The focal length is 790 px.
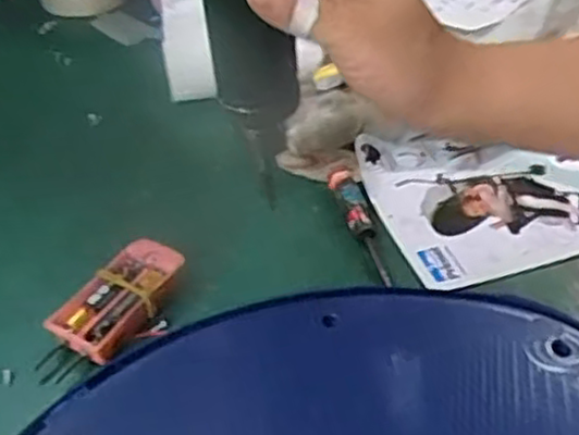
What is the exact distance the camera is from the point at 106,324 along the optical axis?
0.417 m

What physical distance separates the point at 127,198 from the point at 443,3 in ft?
0.944

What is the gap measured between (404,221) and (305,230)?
6.1cm

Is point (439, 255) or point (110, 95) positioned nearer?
point (439, 255)

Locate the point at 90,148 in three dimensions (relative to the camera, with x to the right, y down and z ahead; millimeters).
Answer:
(-141, -49, 559)

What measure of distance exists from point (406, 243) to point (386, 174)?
0.208ft

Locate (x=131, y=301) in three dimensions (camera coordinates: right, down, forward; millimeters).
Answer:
(-85, 45, 426)

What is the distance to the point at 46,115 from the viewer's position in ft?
1.897

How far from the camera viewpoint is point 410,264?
458mm

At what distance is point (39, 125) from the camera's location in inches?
22.53

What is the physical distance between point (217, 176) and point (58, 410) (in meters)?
0.252

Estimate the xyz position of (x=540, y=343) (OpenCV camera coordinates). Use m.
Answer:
(0.098, 0.049, 0.313)

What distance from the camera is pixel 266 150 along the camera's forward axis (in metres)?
0.411

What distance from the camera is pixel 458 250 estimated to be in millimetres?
467

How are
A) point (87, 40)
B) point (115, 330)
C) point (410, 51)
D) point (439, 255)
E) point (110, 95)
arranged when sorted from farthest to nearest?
point (87, 40) → point (110, 95) → point (439, 255) → point (115, 330) → point (410, 51)

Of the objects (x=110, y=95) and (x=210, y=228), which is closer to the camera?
(x=210, y=228)

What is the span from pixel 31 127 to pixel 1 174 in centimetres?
4.9

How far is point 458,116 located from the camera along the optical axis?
1.145 ft

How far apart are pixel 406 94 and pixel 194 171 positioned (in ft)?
0.732

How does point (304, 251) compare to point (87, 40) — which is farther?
point (87, 40)

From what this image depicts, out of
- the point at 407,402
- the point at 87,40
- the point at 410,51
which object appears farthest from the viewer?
the point at 87,40

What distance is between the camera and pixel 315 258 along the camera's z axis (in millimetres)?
468

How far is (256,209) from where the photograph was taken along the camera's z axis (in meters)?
0.497
